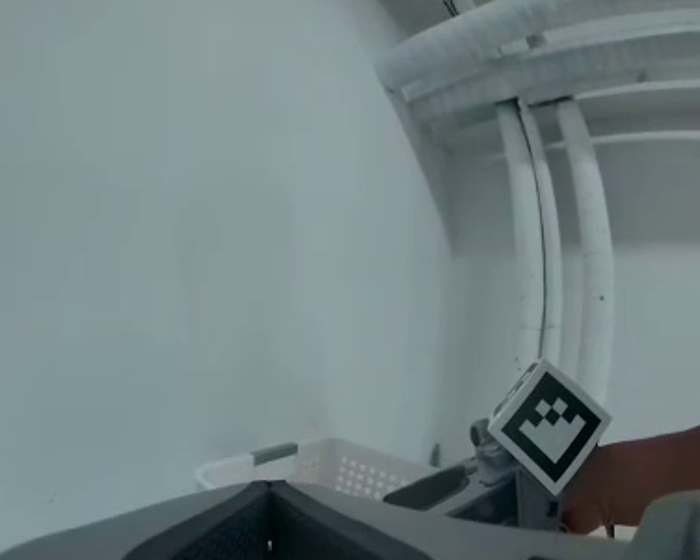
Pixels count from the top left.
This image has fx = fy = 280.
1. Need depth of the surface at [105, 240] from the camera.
About 0.282m.
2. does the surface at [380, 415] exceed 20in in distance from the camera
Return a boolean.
true
